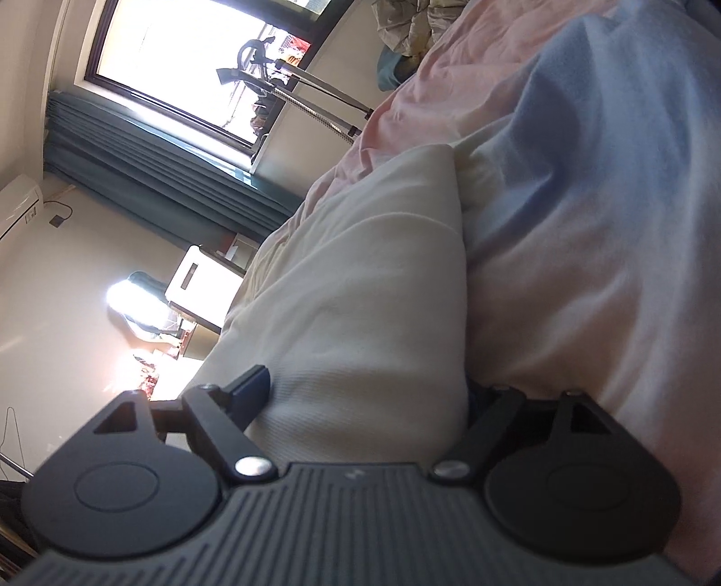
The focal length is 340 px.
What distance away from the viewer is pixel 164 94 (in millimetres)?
1558

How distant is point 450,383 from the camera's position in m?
0.100

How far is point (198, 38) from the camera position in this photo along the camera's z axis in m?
1.316

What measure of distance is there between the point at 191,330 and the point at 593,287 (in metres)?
1.522

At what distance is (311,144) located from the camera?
1608 mm

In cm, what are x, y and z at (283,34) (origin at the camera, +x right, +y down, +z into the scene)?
(-35.9, -131.2, 133.5)

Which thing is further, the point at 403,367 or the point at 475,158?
the point at 475,158

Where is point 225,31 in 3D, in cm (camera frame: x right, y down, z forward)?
(-68.4, -138.3, 130.2)

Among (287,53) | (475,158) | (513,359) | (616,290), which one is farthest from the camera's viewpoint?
(287,53)

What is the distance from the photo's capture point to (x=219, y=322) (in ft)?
4.497

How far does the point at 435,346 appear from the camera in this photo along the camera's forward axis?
106 millimetres

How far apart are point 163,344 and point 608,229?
182.9cm

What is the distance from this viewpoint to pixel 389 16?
90.2cm

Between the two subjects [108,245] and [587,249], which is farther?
[108,245]

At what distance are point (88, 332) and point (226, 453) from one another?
74.35 inches

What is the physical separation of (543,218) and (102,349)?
1.882 m

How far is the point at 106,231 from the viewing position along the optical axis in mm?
1715

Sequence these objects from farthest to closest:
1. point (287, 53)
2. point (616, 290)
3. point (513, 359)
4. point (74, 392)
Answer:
1. point (287, 53)
2. point (74, 392)
3. point (513, 359)
4. point (616, 290)

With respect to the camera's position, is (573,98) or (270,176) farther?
(270,176)

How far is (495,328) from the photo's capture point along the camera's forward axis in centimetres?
13.2

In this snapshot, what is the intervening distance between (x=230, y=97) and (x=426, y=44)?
49.32 inches

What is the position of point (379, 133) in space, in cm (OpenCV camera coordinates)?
(3.1, -18.7, 37.0)

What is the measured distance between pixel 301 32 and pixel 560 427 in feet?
5.953
